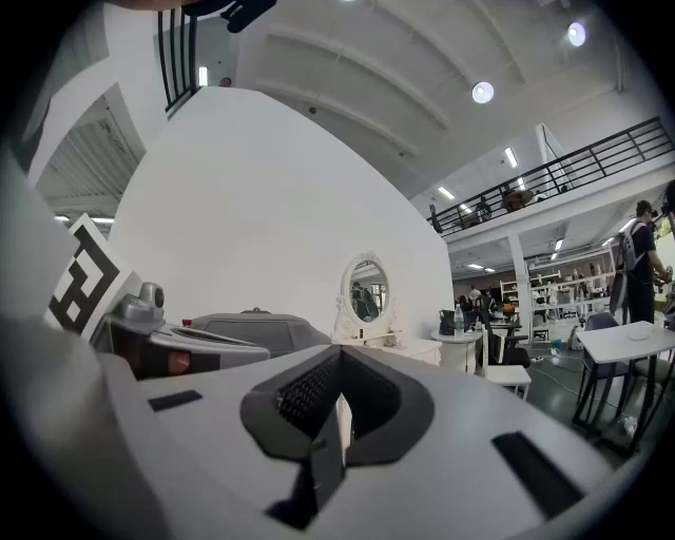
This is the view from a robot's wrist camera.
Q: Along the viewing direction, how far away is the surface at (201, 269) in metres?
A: 0.79 meters
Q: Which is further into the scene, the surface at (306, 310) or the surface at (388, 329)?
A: the surface at (388, 329)
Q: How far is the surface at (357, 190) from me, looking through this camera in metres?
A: 1.55 meters
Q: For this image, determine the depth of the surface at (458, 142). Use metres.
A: 3.10 meters
